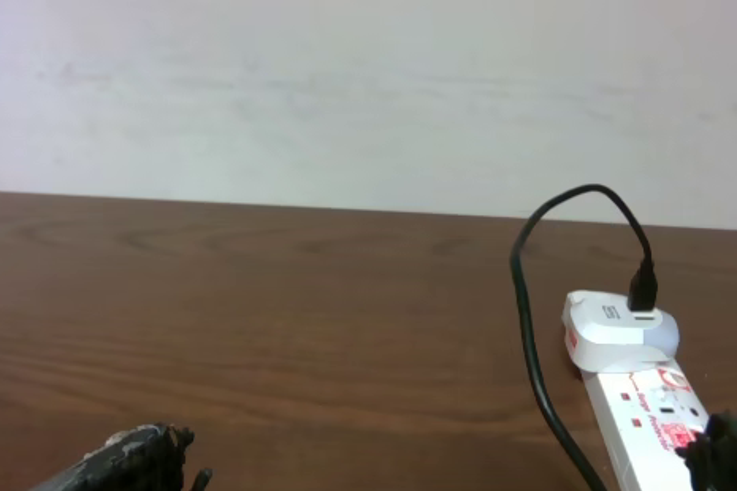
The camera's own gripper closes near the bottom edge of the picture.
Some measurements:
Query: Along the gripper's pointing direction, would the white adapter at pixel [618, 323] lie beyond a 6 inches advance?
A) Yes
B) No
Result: A) Yes
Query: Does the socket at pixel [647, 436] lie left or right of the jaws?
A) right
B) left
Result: A) right
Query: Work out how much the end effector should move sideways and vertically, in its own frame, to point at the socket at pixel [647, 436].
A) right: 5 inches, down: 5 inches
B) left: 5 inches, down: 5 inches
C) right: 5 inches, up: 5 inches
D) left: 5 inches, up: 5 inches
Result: A) right: 5 inches, down: 5 inches
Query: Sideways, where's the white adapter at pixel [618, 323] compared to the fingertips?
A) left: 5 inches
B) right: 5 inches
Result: B) right: 5 inches
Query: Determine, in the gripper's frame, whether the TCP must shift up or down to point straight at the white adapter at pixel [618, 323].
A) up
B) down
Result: B) down
